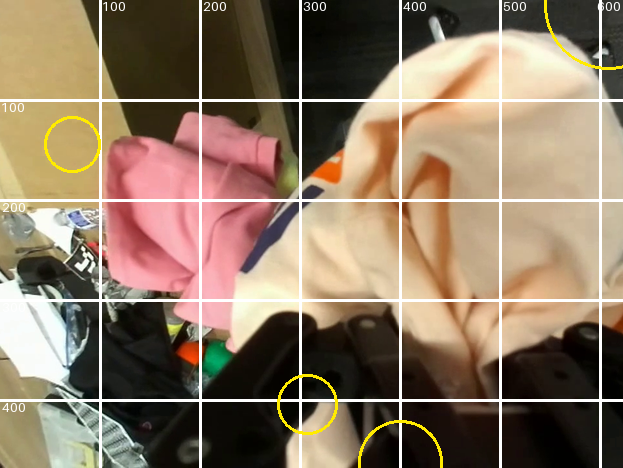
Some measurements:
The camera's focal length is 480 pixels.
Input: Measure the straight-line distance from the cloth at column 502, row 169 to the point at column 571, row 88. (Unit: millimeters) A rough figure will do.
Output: Roughly 25 mm.
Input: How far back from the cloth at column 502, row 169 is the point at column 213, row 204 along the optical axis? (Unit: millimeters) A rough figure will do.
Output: Roughly 165 mm.
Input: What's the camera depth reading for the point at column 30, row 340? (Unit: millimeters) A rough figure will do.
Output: Roughly 1114 mm.
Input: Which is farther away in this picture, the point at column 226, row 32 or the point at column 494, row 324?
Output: The point at column 226, row 32.
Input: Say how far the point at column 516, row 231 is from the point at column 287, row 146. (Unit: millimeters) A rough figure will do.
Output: Roughly 608 mm.
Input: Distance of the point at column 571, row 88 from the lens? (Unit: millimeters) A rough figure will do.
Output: Roughly 111 mm.
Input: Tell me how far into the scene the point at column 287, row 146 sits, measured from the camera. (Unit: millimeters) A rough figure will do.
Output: Roughly 706 mm.
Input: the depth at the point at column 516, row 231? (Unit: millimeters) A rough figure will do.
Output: Roughly 118 mm.
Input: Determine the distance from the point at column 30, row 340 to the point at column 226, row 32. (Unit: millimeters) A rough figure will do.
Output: Roughly 877 mm.
